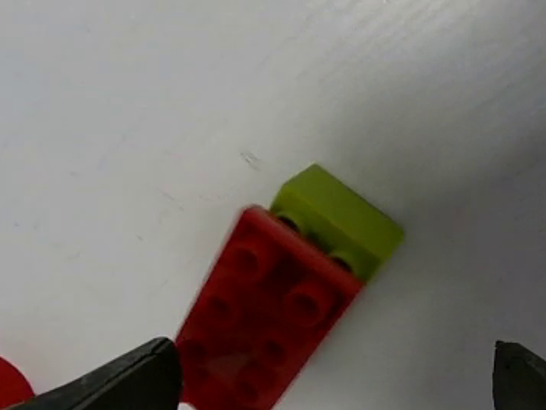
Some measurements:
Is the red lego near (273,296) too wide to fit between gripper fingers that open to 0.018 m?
yes
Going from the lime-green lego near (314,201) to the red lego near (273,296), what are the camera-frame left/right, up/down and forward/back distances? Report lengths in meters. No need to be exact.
0.01 to the left, 0.02 down and 0.00 back
